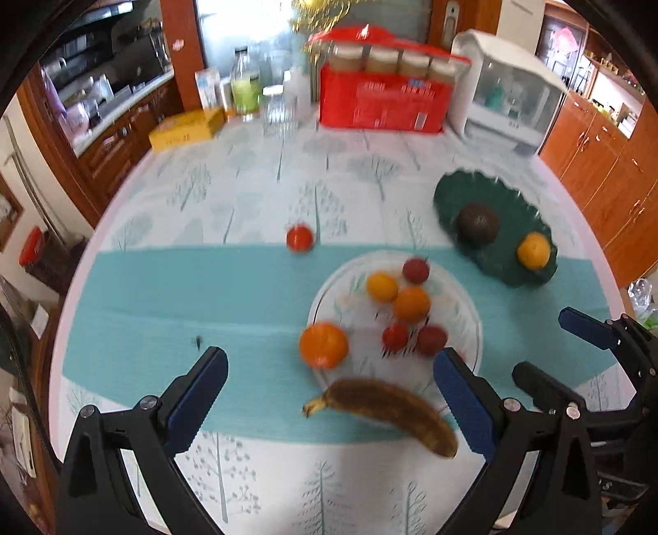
**The red tomato near (300, 236) — how wide is it in reality?**
It measures about 32mm.

**What distance separates the green plate from the camera?**
The green plate sits about 368mm away.

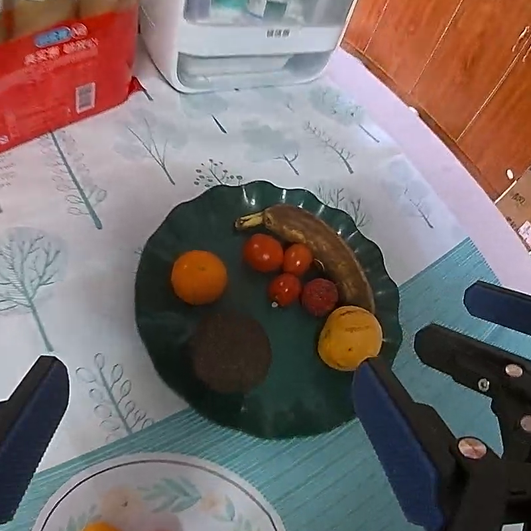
**The orange near (199, 272) — how wide is it in reality?**
It measures about 46mm.

**What distance separates the dark green plate from the camera?**
The dark green plate sits about 316mm away.

